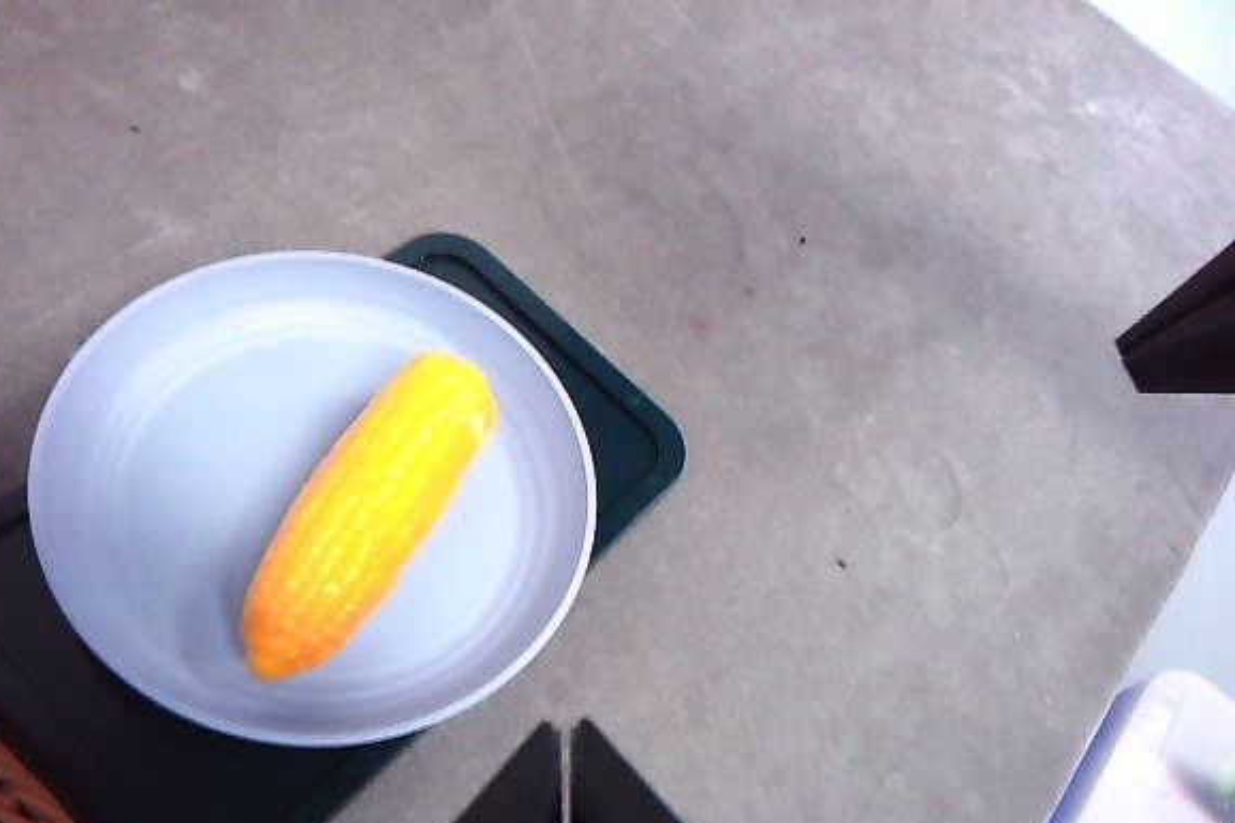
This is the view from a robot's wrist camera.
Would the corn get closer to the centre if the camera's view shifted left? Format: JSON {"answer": "yes"}
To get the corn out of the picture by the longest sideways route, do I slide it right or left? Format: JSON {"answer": "right"}
